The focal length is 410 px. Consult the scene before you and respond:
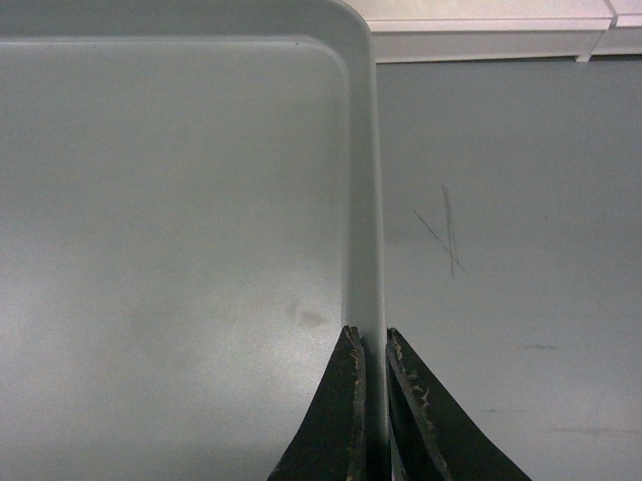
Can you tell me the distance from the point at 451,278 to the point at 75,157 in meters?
0.940

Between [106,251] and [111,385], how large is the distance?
0.039 m

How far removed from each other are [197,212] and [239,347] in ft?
0.147

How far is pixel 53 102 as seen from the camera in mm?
150

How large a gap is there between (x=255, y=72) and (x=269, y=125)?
25 mm

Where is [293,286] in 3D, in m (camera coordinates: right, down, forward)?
(-0.008, 0.013, 0.113)

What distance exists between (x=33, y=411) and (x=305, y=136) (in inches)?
4.33

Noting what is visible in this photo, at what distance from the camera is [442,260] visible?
100.4cm

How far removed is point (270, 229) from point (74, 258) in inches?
2.25

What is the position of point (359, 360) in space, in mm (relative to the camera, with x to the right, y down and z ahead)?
(8, 24, 82)

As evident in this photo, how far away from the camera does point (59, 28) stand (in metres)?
0.159

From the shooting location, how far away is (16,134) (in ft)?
0.469

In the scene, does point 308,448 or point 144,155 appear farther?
point 144,155

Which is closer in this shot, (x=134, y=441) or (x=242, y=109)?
(x=134, y=441)

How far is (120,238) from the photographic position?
0.401 feet

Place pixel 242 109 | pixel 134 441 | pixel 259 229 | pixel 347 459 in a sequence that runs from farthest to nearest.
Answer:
pixel 242 109
pixel 259 229
pixel 134 441
pixel 347 459

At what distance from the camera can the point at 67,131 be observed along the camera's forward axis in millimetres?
143

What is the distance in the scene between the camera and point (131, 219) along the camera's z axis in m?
0.125

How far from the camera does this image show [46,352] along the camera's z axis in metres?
0.107

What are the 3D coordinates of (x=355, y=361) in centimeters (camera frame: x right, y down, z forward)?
(0.7, 2.5, 8.2)

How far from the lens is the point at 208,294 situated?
4.47 inches

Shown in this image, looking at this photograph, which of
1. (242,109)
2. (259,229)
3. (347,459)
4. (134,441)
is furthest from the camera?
(242,109)

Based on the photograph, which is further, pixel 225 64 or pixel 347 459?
pixel 225 64
